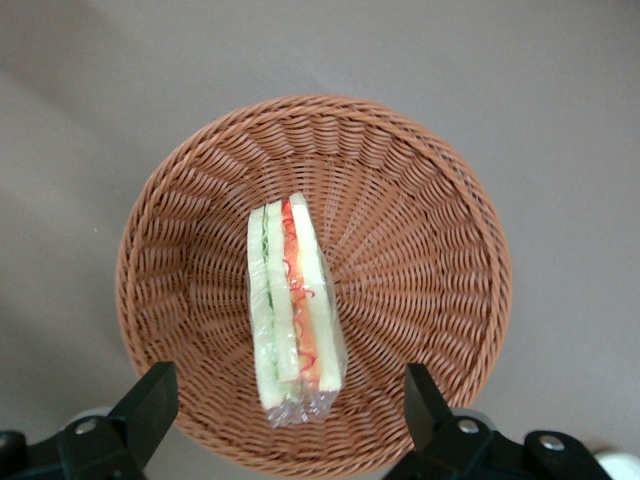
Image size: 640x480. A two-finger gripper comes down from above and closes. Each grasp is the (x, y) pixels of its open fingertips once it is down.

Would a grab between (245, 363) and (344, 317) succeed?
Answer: Yes

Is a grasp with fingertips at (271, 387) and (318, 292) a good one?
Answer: No

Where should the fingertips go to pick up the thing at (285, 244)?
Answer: [[236, 341], [350, 316]]

